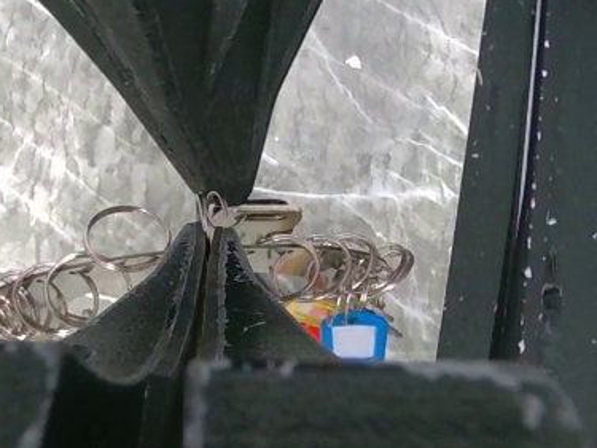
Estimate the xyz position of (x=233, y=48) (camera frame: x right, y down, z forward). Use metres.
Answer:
(-0.014, -0.039, 0.135)

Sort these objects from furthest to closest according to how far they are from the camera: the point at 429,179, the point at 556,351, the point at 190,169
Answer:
1. the point at 429,179
2. the point at 556,351
3. the point at 190,169

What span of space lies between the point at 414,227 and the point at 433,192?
0.077 ft

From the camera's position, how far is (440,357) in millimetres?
333

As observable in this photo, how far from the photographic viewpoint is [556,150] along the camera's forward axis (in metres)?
0.362

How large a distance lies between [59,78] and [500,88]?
270mm

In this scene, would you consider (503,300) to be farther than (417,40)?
No

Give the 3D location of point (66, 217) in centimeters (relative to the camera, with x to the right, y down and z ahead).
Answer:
(-13.4, -0.4, 34.9)

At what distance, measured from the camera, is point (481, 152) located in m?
0.364

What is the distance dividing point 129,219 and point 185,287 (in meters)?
0.259

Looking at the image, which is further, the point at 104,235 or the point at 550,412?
the point at 104,235

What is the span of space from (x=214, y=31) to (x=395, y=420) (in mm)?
110

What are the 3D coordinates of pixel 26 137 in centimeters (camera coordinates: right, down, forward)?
(-16.6, -5.2, 36.2)

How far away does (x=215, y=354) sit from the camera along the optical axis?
0.076 meters

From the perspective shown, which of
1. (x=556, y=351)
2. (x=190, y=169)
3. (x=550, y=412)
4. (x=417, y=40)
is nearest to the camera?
(x=550, y=412)

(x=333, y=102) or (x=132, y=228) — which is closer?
(x=132, y=228)

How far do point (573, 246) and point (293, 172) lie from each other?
0.505 ft

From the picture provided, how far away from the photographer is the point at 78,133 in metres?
0.364

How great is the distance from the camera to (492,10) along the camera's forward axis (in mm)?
392

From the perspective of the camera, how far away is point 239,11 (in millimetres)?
127

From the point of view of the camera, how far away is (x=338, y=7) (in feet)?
1.277

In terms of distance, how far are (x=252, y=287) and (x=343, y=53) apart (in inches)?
11.86

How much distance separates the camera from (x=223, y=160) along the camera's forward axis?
148 millimetres
